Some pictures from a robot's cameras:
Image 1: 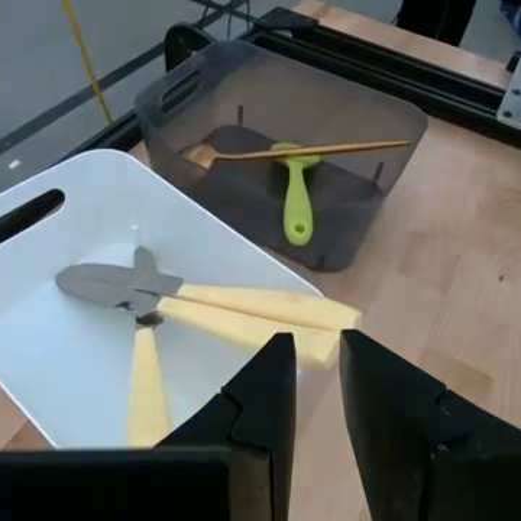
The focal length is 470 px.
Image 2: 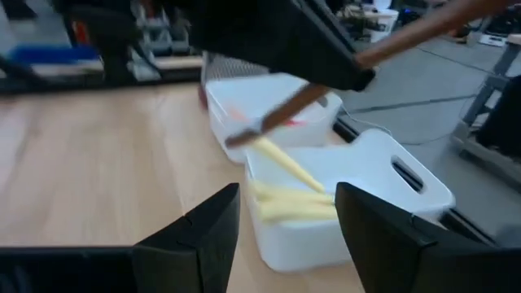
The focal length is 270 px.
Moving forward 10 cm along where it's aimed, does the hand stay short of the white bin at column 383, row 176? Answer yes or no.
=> yes
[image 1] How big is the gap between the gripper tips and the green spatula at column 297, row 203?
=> ~20.4 cm
